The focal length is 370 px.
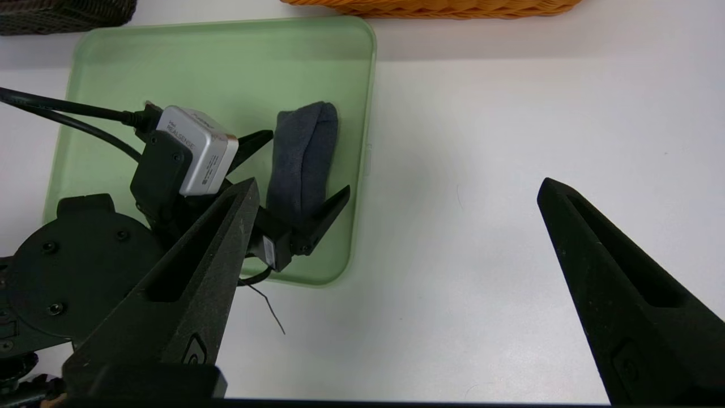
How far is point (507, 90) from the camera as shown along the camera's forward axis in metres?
0.334

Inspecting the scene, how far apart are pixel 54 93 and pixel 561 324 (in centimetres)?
63.4

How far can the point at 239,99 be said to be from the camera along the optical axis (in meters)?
0.397

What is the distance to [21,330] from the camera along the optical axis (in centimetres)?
19.1

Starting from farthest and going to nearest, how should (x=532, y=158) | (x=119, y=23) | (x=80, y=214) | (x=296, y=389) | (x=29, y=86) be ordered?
(x=29, y=86) → (x=119, y=23) → (x=296, y=389) → (x=532, y=158) → (x=80, y=214)

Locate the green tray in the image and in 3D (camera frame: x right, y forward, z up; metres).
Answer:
(215, 62), at (-0.169, 0.412, 0.162)

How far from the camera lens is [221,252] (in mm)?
87

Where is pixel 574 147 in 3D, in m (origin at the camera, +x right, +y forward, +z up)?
(0.179, 0.314, 0.050)

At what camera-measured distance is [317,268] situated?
35.2 centimetres

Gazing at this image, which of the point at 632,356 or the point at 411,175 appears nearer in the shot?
the point at 632,356

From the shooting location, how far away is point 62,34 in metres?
0.479

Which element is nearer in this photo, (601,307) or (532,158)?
(601,307)

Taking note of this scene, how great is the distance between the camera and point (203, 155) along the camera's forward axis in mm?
208

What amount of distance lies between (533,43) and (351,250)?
0.253 meters

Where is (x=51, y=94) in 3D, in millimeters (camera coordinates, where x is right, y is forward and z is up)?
(-405, 469, 144)

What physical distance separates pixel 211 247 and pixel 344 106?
0.993 ft

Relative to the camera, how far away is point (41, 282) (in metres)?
0.191

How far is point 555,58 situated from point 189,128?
30.9 centimetres
